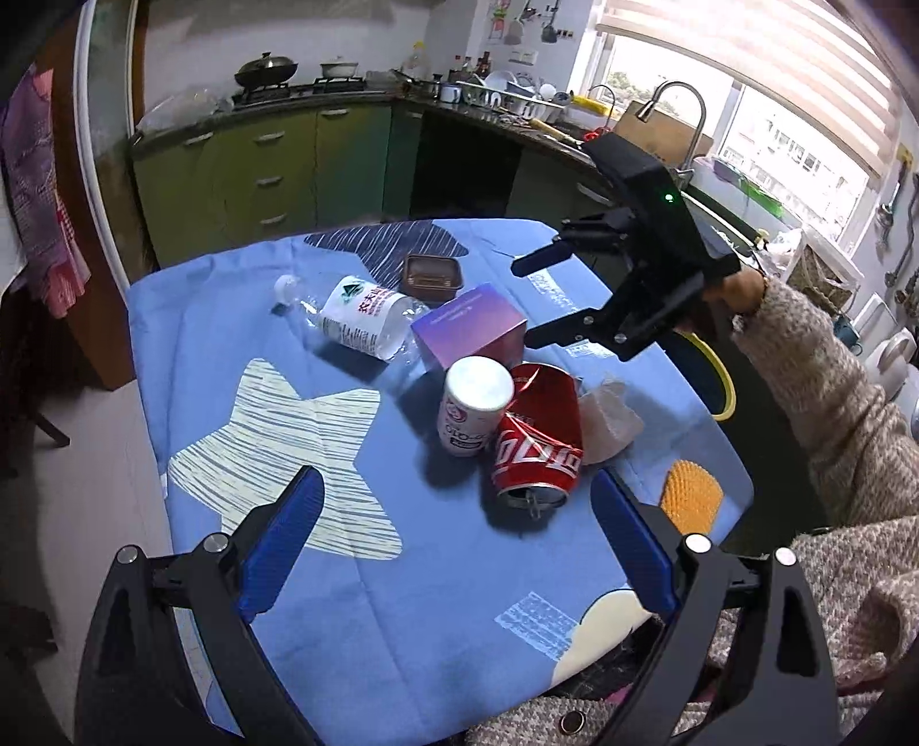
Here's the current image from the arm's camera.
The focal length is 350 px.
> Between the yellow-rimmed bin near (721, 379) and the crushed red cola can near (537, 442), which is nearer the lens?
crushed red cola can
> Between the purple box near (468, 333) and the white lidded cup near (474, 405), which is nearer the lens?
white lidded cup
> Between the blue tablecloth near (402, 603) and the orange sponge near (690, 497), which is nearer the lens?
blue tablecloth
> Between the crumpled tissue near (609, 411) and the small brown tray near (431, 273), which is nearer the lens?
crumpled tissue
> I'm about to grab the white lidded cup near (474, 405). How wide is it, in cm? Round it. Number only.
4
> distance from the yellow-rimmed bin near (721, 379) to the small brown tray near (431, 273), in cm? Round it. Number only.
57
